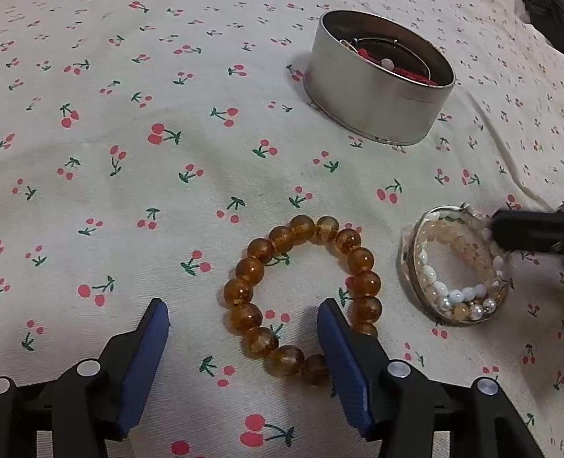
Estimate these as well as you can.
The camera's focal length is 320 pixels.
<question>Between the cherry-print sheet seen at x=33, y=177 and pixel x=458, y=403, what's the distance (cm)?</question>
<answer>20.8 cm</answer>
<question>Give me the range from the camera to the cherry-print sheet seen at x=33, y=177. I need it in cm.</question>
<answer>13.5 cm</answer>
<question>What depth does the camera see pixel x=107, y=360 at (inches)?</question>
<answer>3.1 in</answer>
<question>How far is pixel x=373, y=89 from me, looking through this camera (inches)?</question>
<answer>6.5 in</answer>
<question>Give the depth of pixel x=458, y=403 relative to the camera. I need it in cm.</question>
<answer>6.8 cm</answer>
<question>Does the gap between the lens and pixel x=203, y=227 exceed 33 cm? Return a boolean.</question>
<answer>False</answer>
